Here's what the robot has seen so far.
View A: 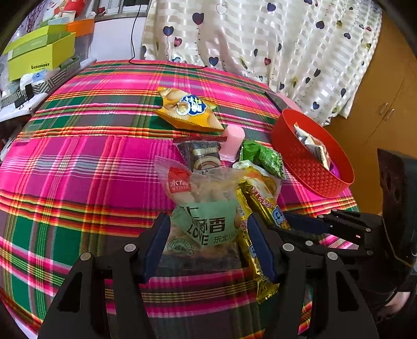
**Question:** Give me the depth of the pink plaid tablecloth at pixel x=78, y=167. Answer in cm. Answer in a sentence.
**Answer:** Measured from the camera, the pink plaid tablecloth at pixel x=78, y=167 is 15.0 centimetres away.

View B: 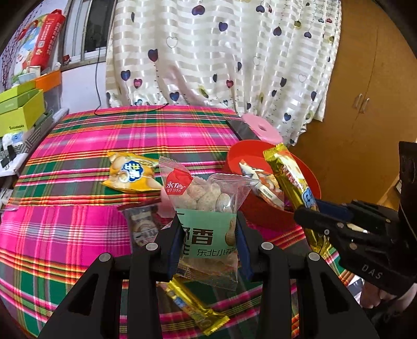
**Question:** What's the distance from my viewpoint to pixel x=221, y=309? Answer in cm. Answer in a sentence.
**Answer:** The z-distance from the camera to pixel x=221, y=309 is 14.7 centimetres.

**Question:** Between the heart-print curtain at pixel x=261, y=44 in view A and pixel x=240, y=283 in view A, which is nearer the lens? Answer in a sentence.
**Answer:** Depth-wise, of pixel x=240, y=283 in view A and the heart-print curtain at pixel x=261, y=44 in view A, the nearer is pixel x=240, y=283 in view A.

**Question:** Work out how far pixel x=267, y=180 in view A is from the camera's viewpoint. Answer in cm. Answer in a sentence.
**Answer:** Pixel x=267, y=180 in view A is at a depth of 19.1 centimetres.

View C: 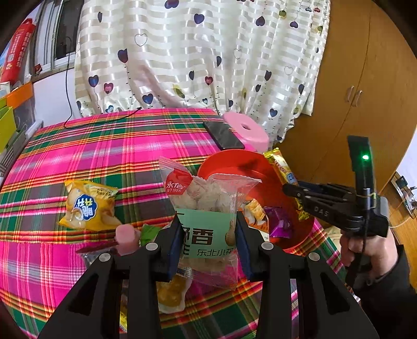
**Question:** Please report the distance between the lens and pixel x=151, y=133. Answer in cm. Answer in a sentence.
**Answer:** Pixel x=151, y=133 sits 41.3 centimetres from the camera.

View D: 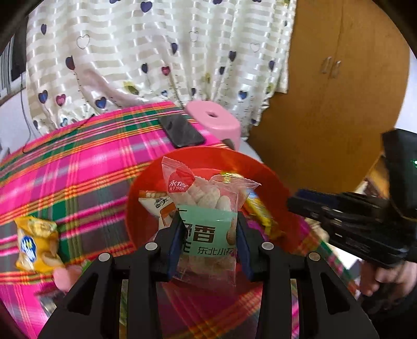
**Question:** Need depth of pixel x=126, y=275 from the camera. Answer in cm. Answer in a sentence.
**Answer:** The depth of pixel x=126, y=275 is 6.1 centimetres.

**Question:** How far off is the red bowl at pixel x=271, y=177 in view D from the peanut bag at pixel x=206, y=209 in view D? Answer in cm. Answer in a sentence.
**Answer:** From the peanut bag at pixel x=206, y=209 in view D to the red bowl at pixel x=271, y=177 in view D it is 17.2 centimetres.

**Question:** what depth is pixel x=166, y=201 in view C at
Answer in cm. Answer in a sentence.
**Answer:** The range from the camera to pixel x=166, y=201 in view C is 26.2 centimetres.

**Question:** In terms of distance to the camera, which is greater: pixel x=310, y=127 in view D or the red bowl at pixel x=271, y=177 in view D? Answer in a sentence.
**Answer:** Of pixel x=310, y=127 in view D and the red bowl at pixel x=271, y=177 in view D, the one farther from the camera is pixel x=310, y=127 in view D.

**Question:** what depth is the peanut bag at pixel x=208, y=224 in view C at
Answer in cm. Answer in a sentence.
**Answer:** By my estimate, the peanut bag at pixel x=208, y=224 in view C is 9.8 centimetres from the camera.

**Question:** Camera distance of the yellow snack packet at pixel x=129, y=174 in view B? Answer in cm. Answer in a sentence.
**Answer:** The range from the camera to the yellow snack packet at pixel x=129, y=174 in view B is 22.8 centimetres.

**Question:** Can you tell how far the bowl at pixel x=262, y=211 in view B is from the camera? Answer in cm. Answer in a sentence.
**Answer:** The depth of the bowl at pixel x=262, y=211 in view B is 23.2 centimetres.

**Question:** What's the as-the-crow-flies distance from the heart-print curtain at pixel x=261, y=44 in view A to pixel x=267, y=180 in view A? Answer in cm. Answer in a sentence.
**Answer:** From the heart-print curtain at pixel x=261, y=44 in view A to pixel x=267, y=180 in view A it is 73.0 centimetres.

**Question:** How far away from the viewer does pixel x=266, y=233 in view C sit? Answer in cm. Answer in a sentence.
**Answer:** Along the camera's viewing axis, pixel x=266, y=233 in view C is 19.8 centimetres out.

